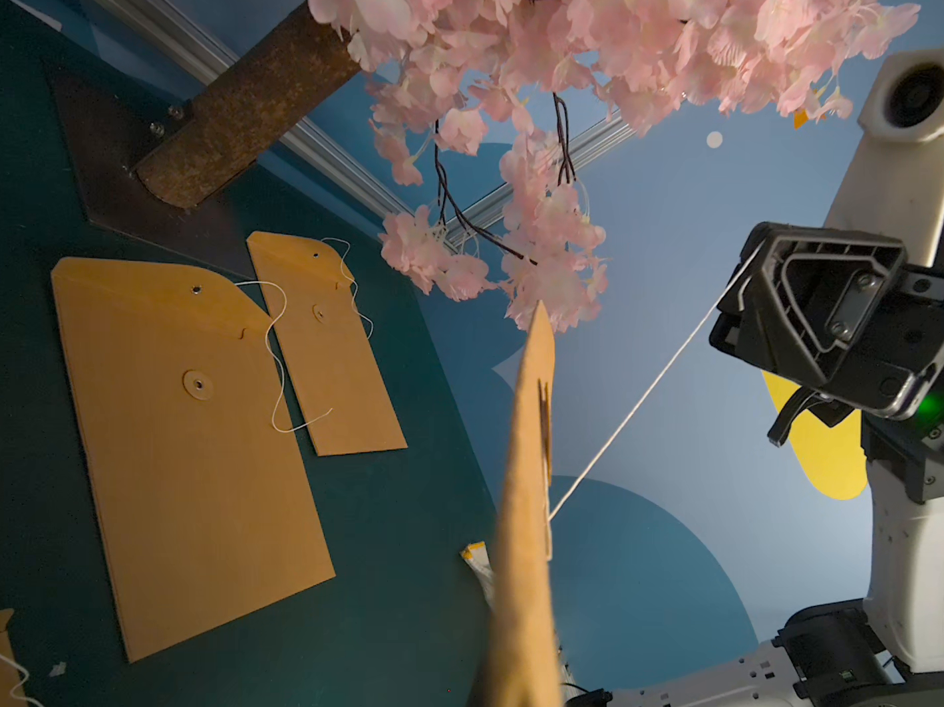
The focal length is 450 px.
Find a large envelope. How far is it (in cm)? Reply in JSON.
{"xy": [197, 478], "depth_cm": 31.8}
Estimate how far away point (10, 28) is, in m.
0.323
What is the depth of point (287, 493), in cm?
38.5
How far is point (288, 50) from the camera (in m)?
0.321
